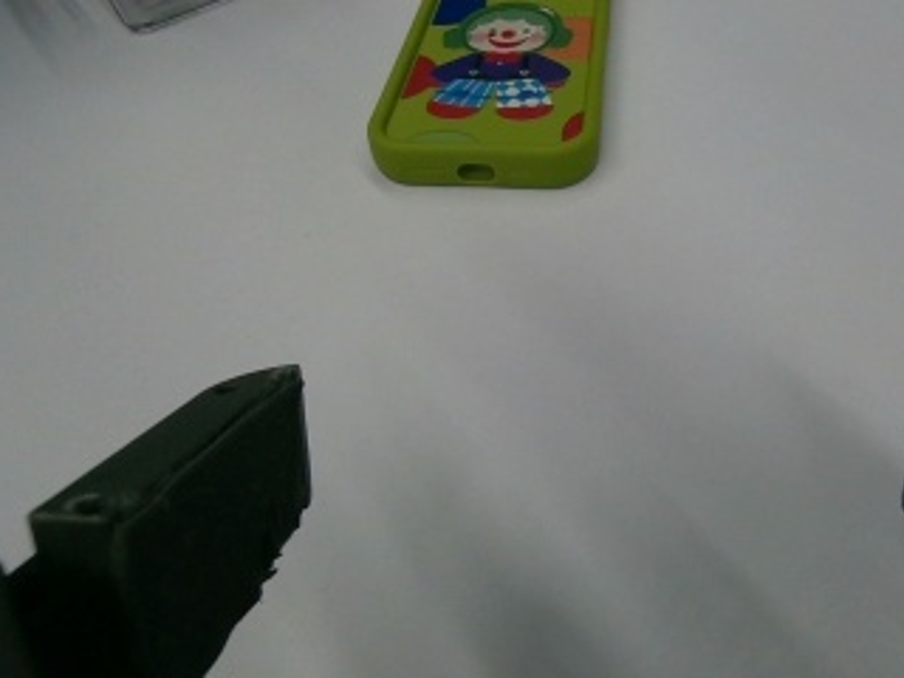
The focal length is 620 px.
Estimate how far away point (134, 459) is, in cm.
6.3
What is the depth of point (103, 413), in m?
0.159
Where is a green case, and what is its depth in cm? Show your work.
Position in the image: (490, 111)
Edges: (385, 93), (600, 93)
Size in pixels = 600 - 385 = 215 px
Actual size ≈ 7.3 cm
Depth = focal length · actual size / size in pixels = 620 · 7.3 / 215 = 21.1 cm
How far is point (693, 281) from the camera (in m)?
0.171
